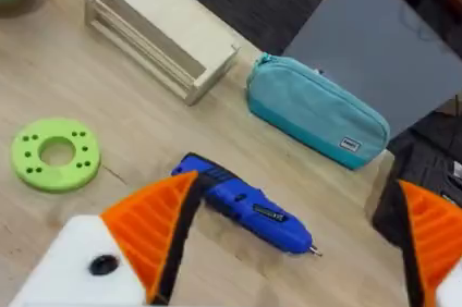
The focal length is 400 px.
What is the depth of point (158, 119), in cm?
54.6
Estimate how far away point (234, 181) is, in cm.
51.5
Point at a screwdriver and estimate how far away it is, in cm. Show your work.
Position in the image: (244, 213)
Endpoints: (238, 222), (259, 189)
Size in the image = √((259 - 238)² + (222 - 189)²) = 39 px
Real size ≈ 5.1 cm
Distance = focal length · real size / size in the image = 400 · 5.1 / 39 = 52.3 cm
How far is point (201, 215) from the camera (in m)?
0.518
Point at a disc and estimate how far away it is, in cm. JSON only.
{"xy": [57, 155], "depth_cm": 46.8}
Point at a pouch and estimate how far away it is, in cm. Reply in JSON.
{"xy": [317, 110], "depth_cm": 59.0}
